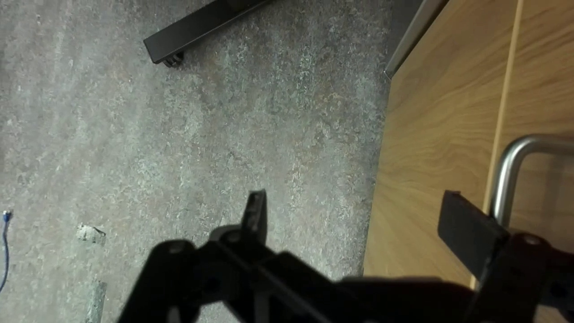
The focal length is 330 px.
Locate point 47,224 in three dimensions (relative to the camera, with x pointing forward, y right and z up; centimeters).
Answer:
(105.3, -77.1, -19.8)

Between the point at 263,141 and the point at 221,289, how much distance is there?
0.825 m

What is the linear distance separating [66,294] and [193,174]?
58.1 centimetres

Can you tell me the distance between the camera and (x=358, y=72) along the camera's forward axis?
2.911 feet

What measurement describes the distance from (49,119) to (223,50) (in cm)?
60.8

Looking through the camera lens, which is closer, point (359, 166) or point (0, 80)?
point (359, 166)

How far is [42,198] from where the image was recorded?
41.50 inches

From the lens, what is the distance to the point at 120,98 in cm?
100.3

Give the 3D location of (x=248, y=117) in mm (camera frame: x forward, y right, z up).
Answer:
(940, -116, 131)

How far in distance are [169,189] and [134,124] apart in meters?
0.226

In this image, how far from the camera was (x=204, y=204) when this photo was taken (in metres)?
0.965

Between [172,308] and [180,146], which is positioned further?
[180,146]

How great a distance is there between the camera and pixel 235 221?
0.951 m

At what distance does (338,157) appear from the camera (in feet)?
2.958

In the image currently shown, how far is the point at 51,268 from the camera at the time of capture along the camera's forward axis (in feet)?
3.460

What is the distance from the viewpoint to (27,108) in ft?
3.463

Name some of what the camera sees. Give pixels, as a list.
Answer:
- bar handle (510, 163)

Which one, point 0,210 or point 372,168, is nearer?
point 372,168
